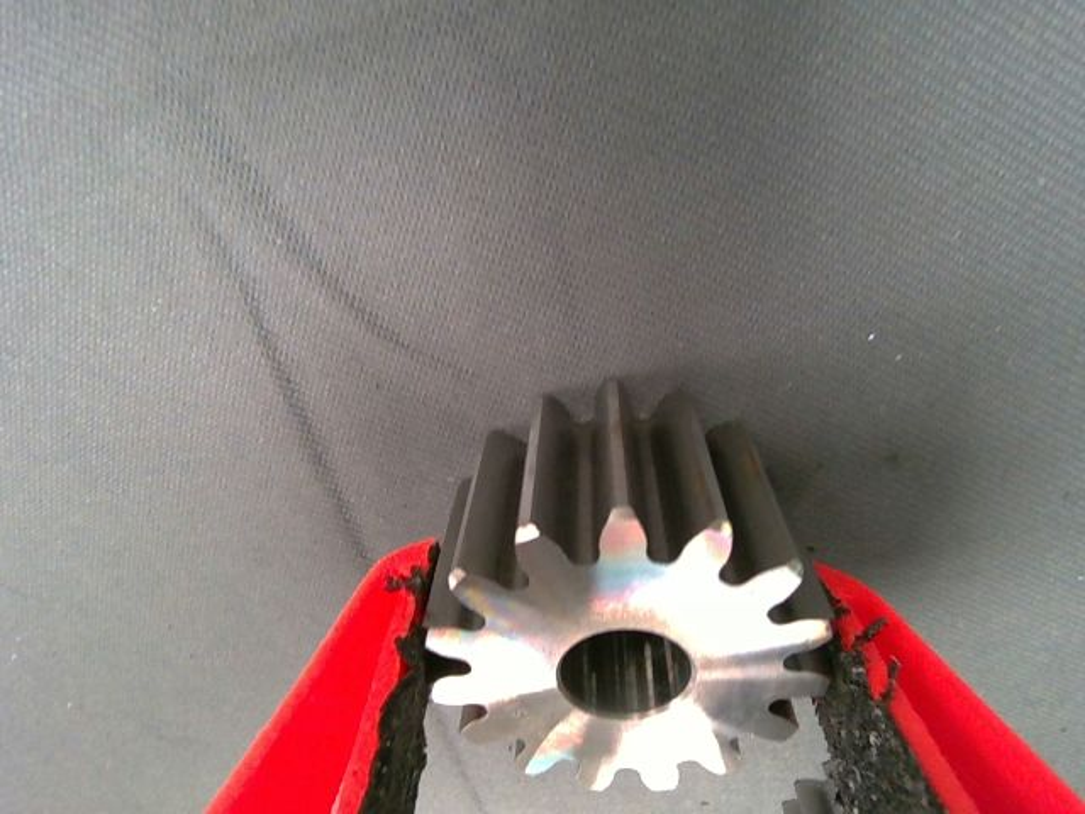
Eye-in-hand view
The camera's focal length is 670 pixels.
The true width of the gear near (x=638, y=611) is 4.6 centimeters.
